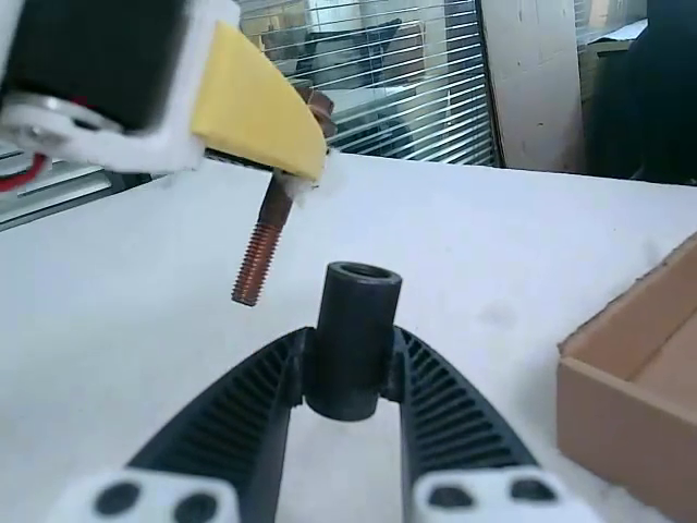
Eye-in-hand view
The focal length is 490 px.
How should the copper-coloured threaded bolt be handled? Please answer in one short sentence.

Hold it firmly by its smooth shank so that the threads are not damaged.

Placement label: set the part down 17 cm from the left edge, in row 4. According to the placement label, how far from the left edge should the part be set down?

17 cm

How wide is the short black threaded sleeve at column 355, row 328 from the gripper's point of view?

21 millimetres

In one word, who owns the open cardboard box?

Unknown

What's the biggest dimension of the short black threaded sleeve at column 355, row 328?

39 millimetres

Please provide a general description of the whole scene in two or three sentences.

A gripper with black ribbed fingers holds a dark hollow cylinder above a white surface, while another device with a yellow part holds a copper-coloured threaded bolt nearby. An open cardboard box stands at the right. Window blinds are visible in the background.

